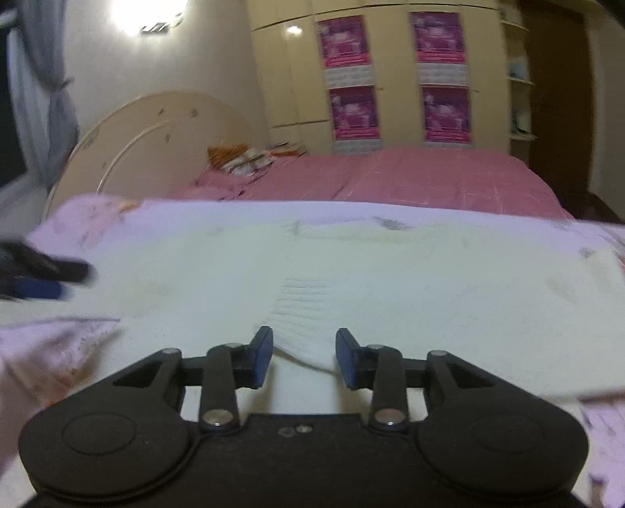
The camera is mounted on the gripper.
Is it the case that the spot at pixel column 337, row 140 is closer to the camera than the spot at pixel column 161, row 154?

No

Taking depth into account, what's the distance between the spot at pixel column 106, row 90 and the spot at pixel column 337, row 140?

183 centimeters

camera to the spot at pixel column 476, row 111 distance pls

174 centimeters

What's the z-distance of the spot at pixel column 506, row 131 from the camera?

173 centimeters

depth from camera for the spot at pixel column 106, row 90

97 centimeters

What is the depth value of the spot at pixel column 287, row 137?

242 centimeters

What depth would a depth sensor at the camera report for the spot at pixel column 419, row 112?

192 centimeters

